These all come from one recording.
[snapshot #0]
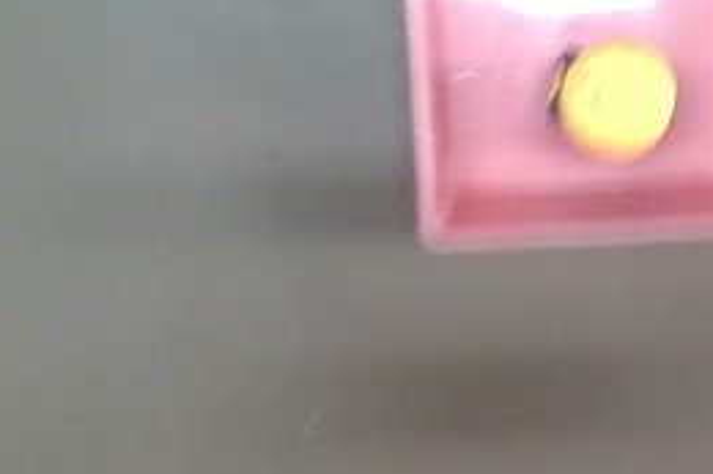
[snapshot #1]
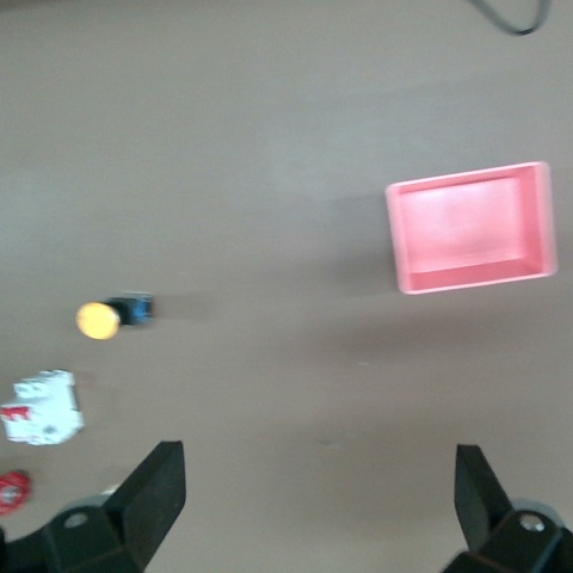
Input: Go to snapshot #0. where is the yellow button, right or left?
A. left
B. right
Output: B
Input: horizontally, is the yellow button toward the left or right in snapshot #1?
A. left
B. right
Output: A
